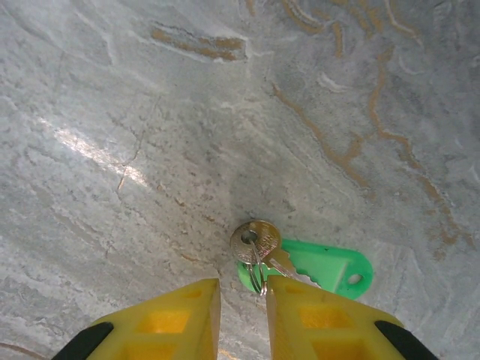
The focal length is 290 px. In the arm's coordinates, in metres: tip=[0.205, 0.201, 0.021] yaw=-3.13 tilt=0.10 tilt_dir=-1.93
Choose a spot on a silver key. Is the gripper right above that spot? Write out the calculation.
Silver key: pixel (255, 241)
Where the gripper would land: (243, 276)
Offset right in the image ~ 0.004 m
Offset up in the image ~ 0.013 m
Image right, in the arm's axes = (cos(yaw), sin(yaw)) = (cos(-3.13), sin(-3.13)) = (-1.000, -0.012)
Image up, in the arm's axes = (-sin(yaw), cos(yaw)) = (0.012, -1.000)
Move = offset right * image right + offset up * image up = 0.004 * (-1.000, -0.012) + 0.013 * (0.012, -1.000) = (-0.004, -0.013) m
Goal = tip + move = (0.205, 0.201) + (-0.004, -0.013) = (0.201, 0.188) m
Distance to move = sqrt((-0.004)**2 + (-0.013)**2) = 0.014 m
Lined up (within 0.02 m)? 0.014 < 0.02, so yes
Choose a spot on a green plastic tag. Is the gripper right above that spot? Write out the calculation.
Green plastic tag: pixel (324, 268)
Where the gripper would land: (243, 276)
Offset right in the image ~ 0.028 m
Offset up in the image ~ 0.001 m
Image right, in the arm's axes = (cos(yaw), sin(yaw)) = (cos(-3.13), sin(-3.13)) = (-1.000, -0.012)
Image up, in the arm's axes = (-sin(yaw), cos(yaw)) = (0.012, -1.000)
Move = offset right * image right + offset up * image up = 0.028 * (-1.000, -0.012) + 0.001 * (0.012, -1.000) = (-0.028, -0.001) m
Goal = tip + move = (0.205, 0.201) + (-0.028, -0.001) = (0.177, 0.200) m
Distance to move = sqrt((-0.028)**2 + (-0.001)**2) = 0.028 m
Lined up (within 0.02 m)? 0.028 >= 0.02, so no
